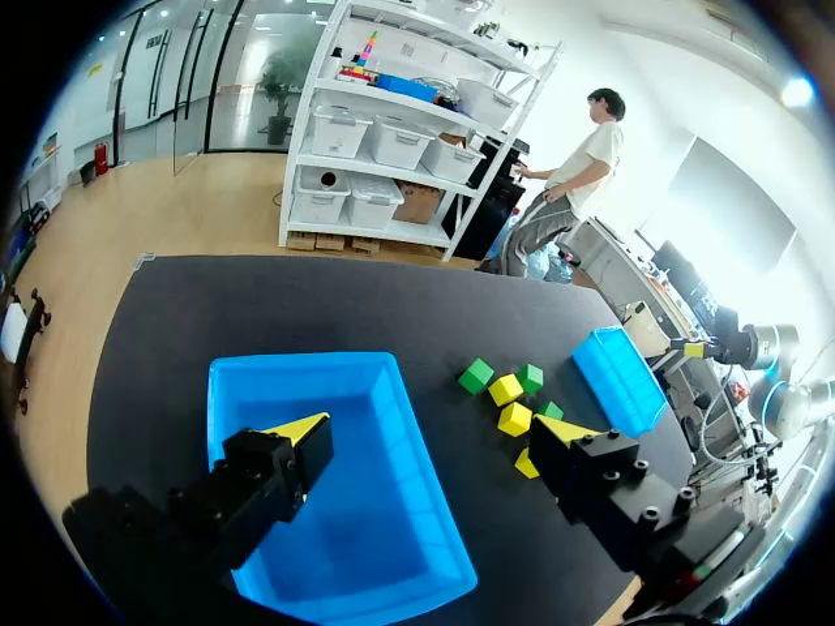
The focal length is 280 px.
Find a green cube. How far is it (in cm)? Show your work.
Position in the image: (476, 374)
Endpoints: (465, 389), (487, 365)
Size in the image = sqrt((487 - 465)^2 + (389 - 365)^2) = 33 px
Physical size ≈ 4.2 cm
Depth = focal length * physical size / size in the image = 280 * 4.2 / 33 = 35.6 cm
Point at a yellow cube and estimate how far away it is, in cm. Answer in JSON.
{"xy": [514, 423], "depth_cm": 30.9}
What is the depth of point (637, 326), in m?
1.516
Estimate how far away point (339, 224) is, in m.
1.437
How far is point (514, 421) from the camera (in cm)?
30.8
